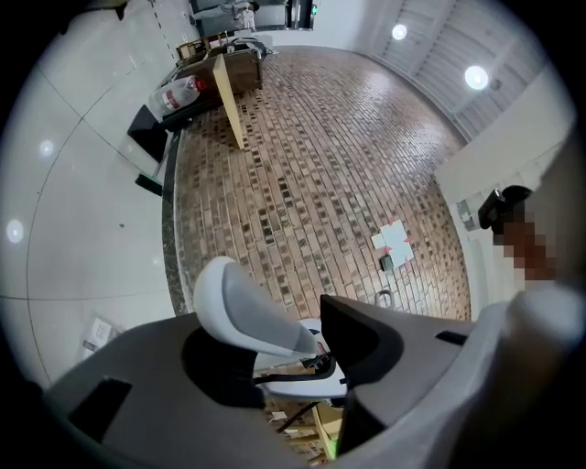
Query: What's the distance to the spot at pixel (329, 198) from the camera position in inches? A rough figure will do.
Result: 34in.
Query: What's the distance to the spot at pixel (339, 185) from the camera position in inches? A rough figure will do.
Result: 35in.
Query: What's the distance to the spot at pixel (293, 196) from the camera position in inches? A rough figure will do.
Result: 34in.
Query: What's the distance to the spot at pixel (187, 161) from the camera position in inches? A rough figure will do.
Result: 35in.
